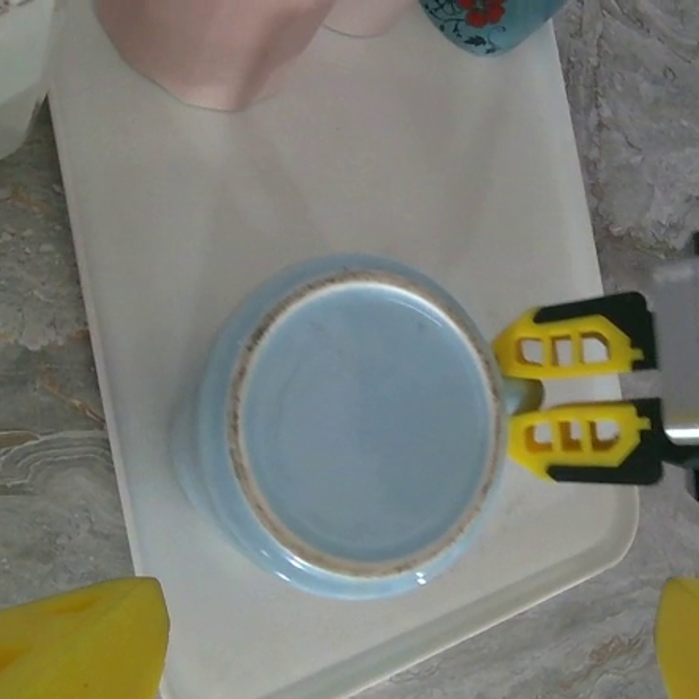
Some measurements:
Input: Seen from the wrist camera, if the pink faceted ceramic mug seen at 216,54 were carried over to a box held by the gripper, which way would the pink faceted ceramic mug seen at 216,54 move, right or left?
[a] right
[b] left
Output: [a] right
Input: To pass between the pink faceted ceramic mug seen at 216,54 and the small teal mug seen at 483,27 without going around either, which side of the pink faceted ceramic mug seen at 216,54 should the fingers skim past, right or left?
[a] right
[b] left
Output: [a] right
